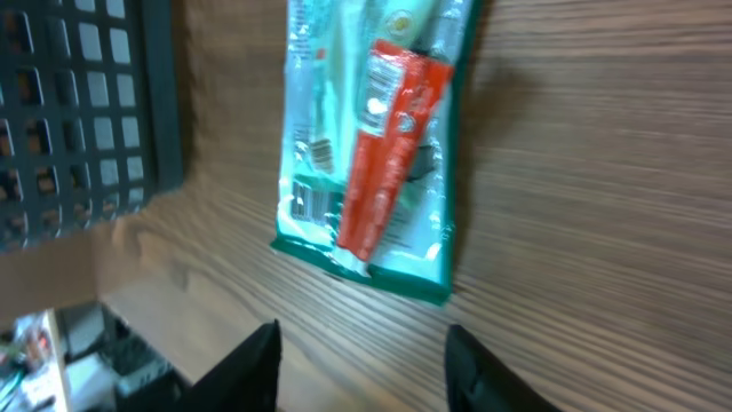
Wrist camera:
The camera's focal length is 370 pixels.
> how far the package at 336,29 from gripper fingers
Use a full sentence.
The straight-line distance between the gripper tips and the package at 336,29 is 14.6 cm.
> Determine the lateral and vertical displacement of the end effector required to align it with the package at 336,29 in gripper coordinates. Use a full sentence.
In gripper coordinates, pointing the fingers straight at the package at 336,29 calls for a shift of 1.3 cm to the left and 7.4 cm up.
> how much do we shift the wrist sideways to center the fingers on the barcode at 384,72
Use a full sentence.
To line the gripper up with the barcode at 384,72, it needs to move 0.8 cm to the right.
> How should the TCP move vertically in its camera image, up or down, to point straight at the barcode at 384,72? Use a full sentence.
Judging by the wrist camera, the tool tip reaches alignment with the barcode at 384,72 by moving up.
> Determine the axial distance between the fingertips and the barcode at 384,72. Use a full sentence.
Along the tool axis, the barcode at 384,72 sits beyond the tool tip by 8.5 cm.
